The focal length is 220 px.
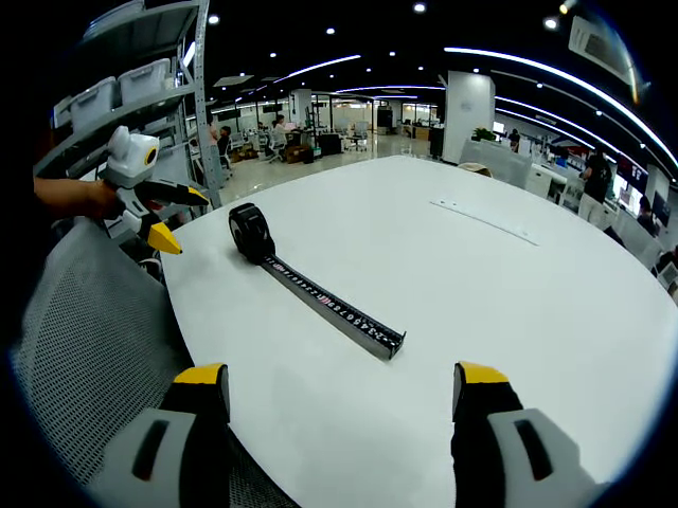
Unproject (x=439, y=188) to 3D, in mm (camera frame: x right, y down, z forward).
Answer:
(299, -227, 624)

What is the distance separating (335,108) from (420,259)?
644.4 cm

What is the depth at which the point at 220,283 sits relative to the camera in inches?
11.96

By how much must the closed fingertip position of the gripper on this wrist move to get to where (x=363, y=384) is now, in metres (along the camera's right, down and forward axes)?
(0.015, 0.051, 0.058)

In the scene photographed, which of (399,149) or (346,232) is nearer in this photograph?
(346,232)

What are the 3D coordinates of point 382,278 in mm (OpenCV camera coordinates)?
(55, 23, 301)

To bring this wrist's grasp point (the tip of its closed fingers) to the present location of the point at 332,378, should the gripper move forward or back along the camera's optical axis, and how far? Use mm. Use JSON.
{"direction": "forward", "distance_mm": 64}

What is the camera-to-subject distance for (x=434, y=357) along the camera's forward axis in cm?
20.0

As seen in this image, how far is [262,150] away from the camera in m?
4.919

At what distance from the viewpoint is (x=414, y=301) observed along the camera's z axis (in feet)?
0.870

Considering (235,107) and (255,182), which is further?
(235,107)

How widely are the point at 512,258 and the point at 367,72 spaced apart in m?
6.661

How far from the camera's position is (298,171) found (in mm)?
3821

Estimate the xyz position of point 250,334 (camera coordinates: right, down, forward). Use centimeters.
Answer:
(-10.5, 8.3, 23.0)

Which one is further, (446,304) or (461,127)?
(461,127)

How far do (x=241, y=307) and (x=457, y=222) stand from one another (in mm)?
441

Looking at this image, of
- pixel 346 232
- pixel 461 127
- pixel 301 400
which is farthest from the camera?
pixel 461 127

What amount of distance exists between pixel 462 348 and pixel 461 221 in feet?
1.081

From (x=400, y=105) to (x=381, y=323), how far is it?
6.919m

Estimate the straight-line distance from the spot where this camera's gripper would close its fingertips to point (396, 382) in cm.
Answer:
8.9

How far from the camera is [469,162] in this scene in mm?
1069

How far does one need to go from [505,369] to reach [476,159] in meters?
1.279

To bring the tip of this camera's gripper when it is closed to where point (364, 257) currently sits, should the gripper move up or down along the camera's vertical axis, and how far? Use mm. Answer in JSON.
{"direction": "up", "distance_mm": 68}

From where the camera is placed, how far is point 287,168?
4104 millimetres

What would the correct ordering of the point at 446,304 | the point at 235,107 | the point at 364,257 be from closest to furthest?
the point at 446,304, the point at 364,257, the point at 235,107

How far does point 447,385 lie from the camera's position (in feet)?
0.565

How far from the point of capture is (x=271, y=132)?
445.1 centimetres
